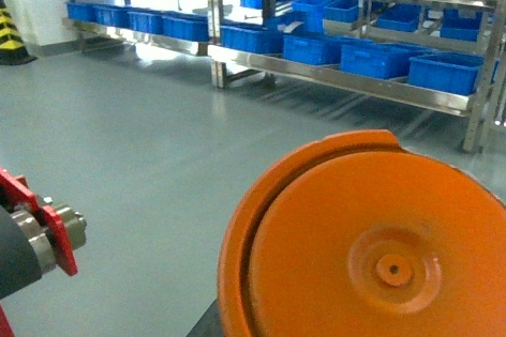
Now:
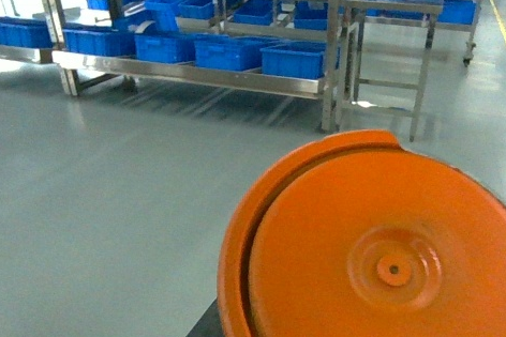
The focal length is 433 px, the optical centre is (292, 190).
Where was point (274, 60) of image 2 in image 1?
[423, 71]
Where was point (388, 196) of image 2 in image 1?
moved
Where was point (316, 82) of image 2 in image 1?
[466, 99]
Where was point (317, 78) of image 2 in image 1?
[468, 94]
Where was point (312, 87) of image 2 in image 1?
[460, 103]
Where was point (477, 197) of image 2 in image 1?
on the gripper
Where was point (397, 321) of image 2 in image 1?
moved
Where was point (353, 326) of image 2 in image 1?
moved
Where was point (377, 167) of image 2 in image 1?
moved
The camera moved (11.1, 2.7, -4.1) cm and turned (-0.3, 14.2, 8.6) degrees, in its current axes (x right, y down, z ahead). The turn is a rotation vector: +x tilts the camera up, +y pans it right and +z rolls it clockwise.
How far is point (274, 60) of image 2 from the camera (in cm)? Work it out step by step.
Same point in image 1: (423, 71)
Lens distortion: small
Without the rotation = (423, 71) rotated by (0.3, -14.2, -8.6) degrees = (294, 63)
Disparity in x = 294 - 274 = 20 px
Pixels from centre = 294 - 292 = 2 px
Depth = (focal length × move right - pixels from centre × move ahead) / disparity = (433 × 11.1 - 2 × (-4.1)) / 20 = (4806.3 - (-8.2)) / 20 = 4814.5 / 20 = 240.7 cm
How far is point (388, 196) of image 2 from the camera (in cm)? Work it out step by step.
Same point in image 1: it moved, so can't triangulate
Depth ≈ 6.8 cm
